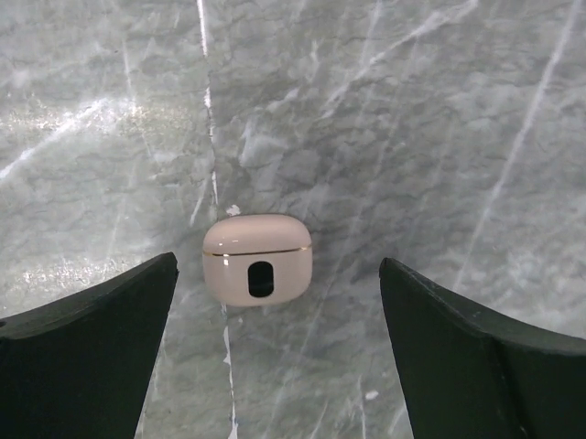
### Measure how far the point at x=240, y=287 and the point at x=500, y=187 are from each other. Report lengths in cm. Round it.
roughly 16cm

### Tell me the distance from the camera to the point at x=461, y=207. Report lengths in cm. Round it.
roughly 21cm

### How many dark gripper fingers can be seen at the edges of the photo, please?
There are two dark gripper fingers.

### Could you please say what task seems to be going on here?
The gripper seems to be getting ready to pick up the small beige-pink case.

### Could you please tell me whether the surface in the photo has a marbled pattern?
Yes, it does.

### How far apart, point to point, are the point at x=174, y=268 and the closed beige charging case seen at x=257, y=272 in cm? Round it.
roughly 4cm

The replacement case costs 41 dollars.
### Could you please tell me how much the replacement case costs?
41 dollars

